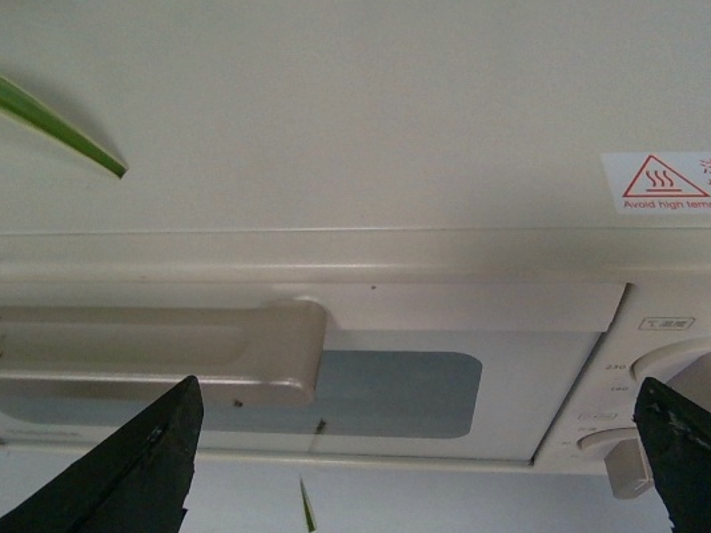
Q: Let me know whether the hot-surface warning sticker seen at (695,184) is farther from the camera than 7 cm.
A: yes
